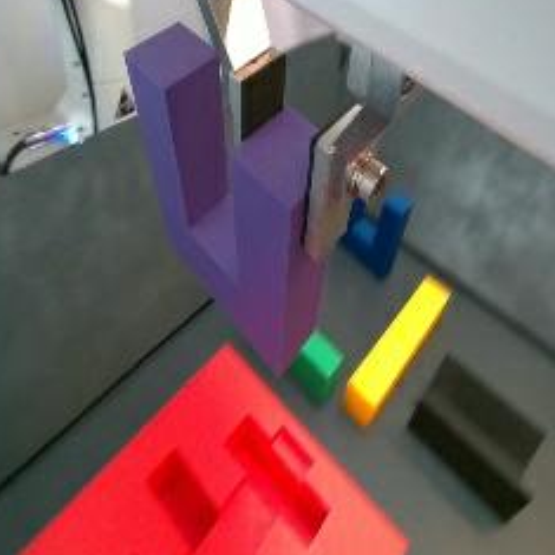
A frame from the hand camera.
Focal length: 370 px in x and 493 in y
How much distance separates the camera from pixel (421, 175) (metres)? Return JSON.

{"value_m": 0.634}

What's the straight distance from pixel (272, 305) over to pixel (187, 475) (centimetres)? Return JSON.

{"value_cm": 25.9}

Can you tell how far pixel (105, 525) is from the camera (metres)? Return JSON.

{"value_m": 0.304}

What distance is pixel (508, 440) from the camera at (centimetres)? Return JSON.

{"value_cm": 43.6}

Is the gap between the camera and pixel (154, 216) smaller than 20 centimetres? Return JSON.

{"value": false}

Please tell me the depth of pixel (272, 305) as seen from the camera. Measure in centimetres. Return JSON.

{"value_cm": 16.8}

